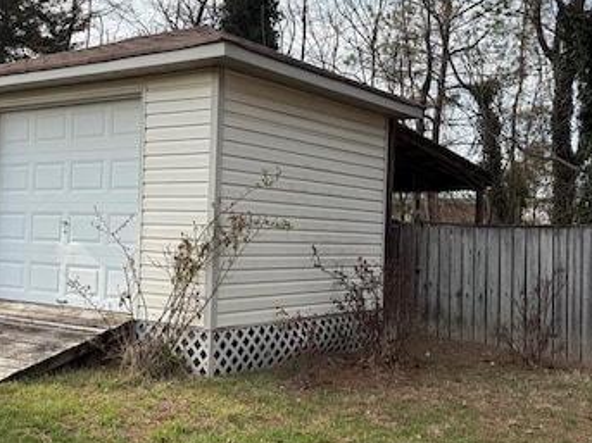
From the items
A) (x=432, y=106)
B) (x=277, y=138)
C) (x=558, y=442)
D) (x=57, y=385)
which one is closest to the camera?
(x=558, y=442)

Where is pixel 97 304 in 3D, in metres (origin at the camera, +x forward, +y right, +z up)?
(6.92, -2.00, -0.83)

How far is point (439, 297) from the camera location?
28.7ft

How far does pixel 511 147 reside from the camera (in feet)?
48.3

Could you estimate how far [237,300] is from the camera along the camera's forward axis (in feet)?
20.9

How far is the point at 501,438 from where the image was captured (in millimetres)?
4663

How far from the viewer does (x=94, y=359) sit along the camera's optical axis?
20.9 feet

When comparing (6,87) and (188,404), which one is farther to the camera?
(6,87)

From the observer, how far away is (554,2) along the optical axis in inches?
552

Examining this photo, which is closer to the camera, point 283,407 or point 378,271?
point 283,407

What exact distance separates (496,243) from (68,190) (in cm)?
489

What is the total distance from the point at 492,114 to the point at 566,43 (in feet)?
10.1

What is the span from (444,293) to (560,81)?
628 centimetres

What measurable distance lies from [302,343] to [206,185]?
2.12m

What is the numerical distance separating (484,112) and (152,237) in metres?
10.1

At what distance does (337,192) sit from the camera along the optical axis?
25.5ft

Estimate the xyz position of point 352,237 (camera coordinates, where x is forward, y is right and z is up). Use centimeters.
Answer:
(806, 65, -18)

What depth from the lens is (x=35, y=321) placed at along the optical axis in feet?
22.5

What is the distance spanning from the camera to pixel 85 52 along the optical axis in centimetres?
722

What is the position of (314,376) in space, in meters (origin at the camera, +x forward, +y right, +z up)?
(6.17, 0.16, -1.37)

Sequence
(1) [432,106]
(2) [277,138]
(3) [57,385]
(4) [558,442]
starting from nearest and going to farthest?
(4) [558,442] → (3) [57,385] → (2) [277,138] → (1) [432,106]

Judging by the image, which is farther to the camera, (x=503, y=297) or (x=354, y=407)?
(x=503, y=297)

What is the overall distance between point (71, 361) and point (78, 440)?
2039 millimetres
